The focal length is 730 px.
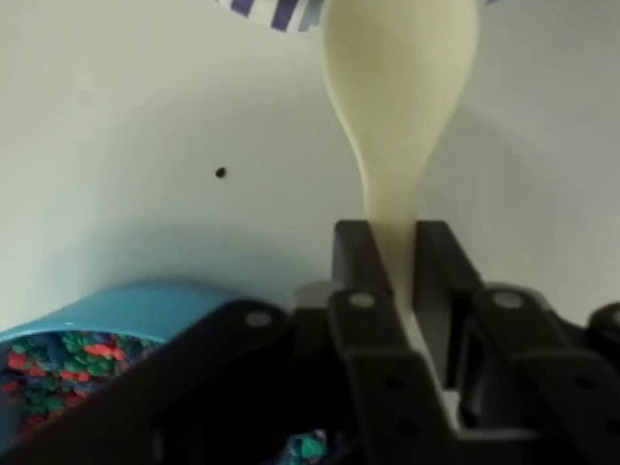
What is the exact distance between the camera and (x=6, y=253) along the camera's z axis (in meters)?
0.30

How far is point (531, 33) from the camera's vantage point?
22.4 centimetres

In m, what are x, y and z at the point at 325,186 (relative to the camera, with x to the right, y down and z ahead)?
(0.005, -0.017, 0.264)

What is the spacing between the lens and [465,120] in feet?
0.80

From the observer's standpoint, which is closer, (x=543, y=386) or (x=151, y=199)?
(x=543, y=386)

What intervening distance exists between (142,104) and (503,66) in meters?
0.12

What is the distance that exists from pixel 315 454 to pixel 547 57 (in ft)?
0.53

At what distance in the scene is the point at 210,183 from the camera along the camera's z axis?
271 millimetres

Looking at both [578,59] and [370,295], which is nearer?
[370,295]

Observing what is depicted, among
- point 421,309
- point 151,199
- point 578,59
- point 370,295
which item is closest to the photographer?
point 370,295

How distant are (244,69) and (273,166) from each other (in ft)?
0.12

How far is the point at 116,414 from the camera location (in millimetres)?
96

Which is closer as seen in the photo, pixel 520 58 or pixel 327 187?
pixel 520 58

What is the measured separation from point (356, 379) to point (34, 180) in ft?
0.72

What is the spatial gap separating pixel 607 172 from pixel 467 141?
0.150 ft

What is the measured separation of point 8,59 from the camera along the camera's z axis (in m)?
0.25

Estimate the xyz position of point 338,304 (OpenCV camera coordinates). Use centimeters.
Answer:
(0.5, 1.3, 12.9)

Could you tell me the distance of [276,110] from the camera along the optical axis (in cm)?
25.0

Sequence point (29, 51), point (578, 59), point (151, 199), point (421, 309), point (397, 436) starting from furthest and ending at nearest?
point (151, 199) → point (29, 51) → point (578, 59) → point (421, 309) → point (397, 436)

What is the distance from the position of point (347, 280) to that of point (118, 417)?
0.06 meters

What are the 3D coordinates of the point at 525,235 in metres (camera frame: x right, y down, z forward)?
(0.075, 0.001, 0.263)

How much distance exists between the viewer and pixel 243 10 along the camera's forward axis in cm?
19.7

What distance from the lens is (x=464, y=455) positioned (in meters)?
0.09
